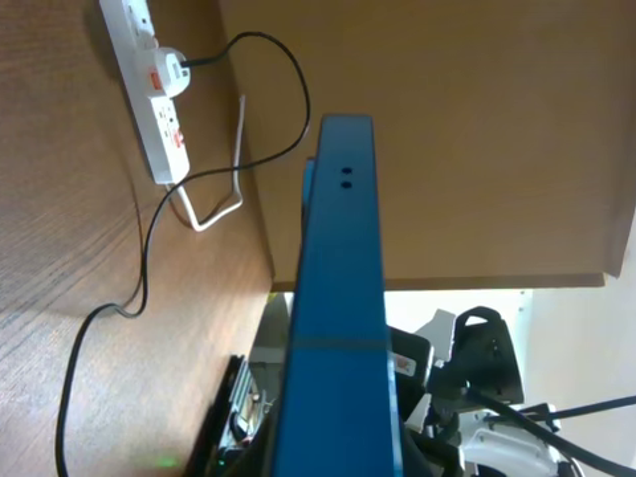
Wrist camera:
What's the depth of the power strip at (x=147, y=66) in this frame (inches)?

18.2 in

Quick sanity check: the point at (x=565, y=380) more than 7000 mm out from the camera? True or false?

false

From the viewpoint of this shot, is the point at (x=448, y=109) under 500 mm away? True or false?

false

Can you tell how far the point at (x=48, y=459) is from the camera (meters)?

0.342 m

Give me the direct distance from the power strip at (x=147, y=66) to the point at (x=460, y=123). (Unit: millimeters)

581 mm

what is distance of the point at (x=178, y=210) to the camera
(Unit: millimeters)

586 mm

